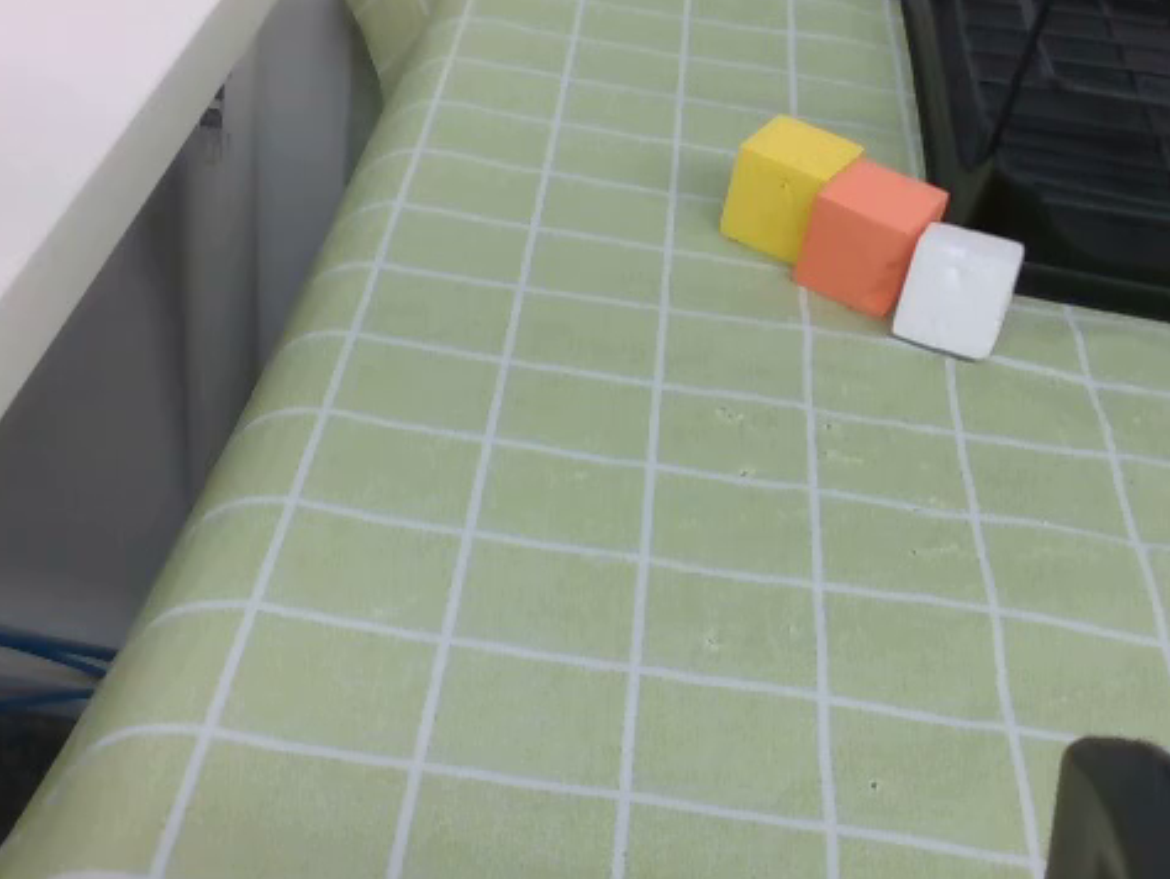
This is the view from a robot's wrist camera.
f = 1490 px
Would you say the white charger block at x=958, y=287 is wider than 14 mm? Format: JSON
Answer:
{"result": true}
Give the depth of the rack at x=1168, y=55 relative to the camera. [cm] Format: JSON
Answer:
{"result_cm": 71.7}
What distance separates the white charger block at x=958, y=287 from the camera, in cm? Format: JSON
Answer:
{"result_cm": 48.7}
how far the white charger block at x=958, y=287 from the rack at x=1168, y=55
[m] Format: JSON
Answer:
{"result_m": 0.310}
